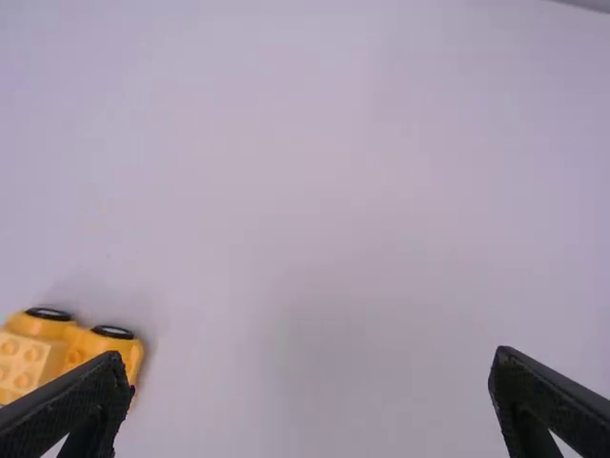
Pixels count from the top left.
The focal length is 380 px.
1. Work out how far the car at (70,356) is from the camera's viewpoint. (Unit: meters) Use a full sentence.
Measured from the camera, the car at (70,356) is 0.243 meters away.
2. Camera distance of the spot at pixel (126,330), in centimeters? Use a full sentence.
From the viewpoint of this photo, the spot at pixel (126,330) is 26.4 centimeters away.
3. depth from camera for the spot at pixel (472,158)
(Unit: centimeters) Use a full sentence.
In camera coordinates, the spot at pixel (472,158) has a depth of 29.6 centimeters.
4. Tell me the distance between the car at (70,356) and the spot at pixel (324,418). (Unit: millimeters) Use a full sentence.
From the car at (70,356) to the spot at pixel (324,418) it is 175 millimeters.
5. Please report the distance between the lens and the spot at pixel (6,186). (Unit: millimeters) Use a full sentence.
The distance from the camera to the spot at pixel (6,186) is 287 millimeters.
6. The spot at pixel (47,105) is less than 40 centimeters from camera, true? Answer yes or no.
Yes.
